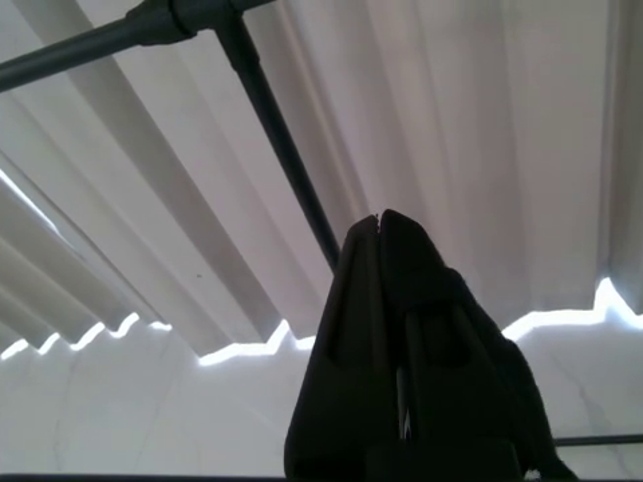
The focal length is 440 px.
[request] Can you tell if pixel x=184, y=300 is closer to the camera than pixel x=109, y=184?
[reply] no
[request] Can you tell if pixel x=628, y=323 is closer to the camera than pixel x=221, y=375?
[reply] yes
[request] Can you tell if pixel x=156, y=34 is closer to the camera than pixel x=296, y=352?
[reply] yes
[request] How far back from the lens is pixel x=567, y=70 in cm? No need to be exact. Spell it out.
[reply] seventy-seven centimetres
